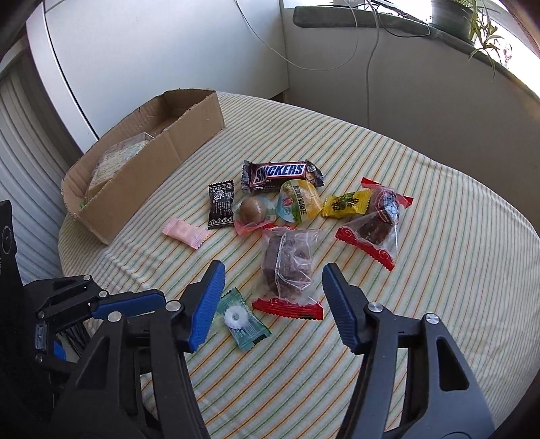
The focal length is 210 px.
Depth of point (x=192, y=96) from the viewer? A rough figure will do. 291 mm.
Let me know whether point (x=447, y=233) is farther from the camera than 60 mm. Yes.
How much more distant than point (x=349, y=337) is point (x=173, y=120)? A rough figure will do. 273 mm.
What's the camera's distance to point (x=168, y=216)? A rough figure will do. 206 mm.
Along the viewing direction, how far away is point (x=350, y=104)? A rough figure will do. 550 mm.
